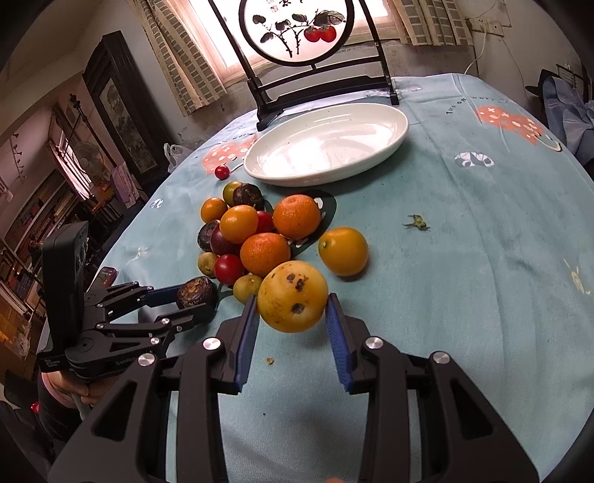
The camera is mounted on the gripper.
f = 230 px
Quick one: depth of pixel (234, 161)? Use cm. 44.7cm.
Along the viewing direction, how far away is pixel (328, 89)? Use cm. 47.6cm.
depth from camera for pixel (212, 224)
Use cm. 27.4cm.
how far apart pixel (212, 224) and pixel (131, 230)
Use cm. 33.4cm.
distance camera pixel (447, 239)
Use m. 0.156m.
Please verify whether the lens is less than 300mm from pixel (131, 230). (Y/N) N.
